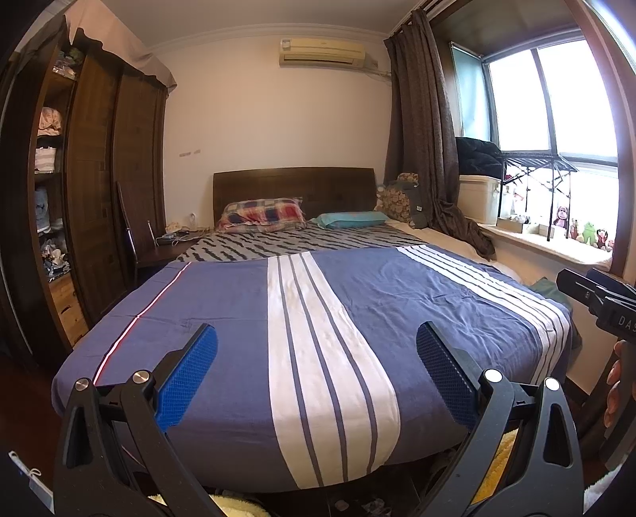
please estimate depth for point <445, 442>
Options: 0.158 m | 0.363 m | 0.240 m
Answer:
0.363 m
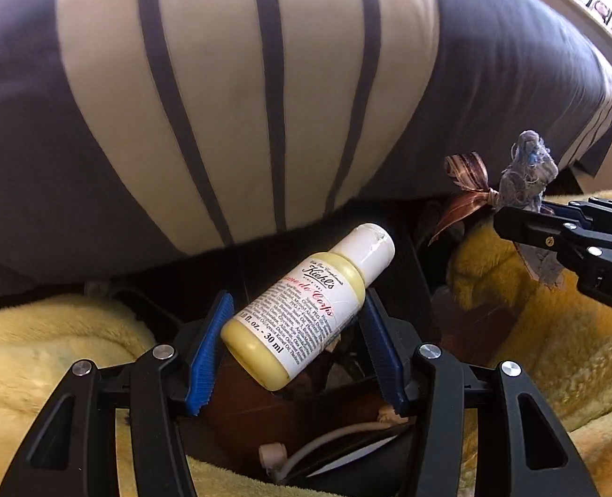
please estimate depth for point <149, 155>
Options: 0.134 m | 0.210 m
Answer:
0.134 m
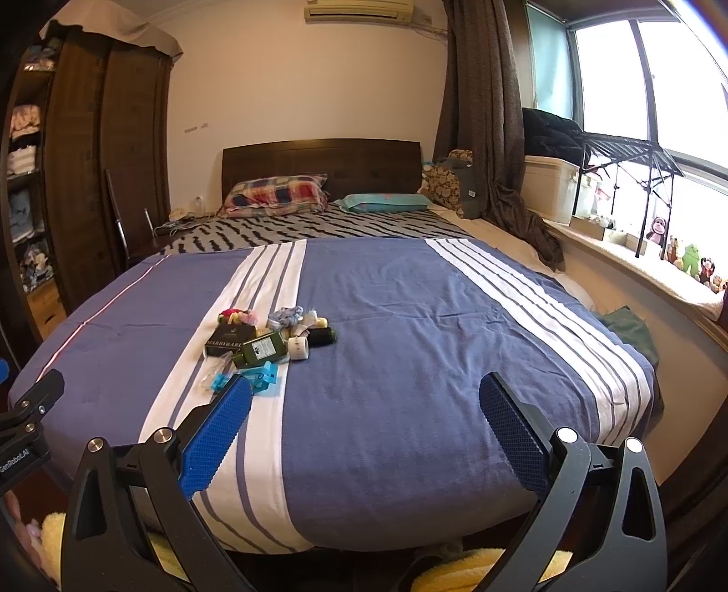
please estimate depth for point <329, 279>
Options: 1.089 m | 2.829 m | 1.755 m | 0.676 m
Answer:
0.676 m
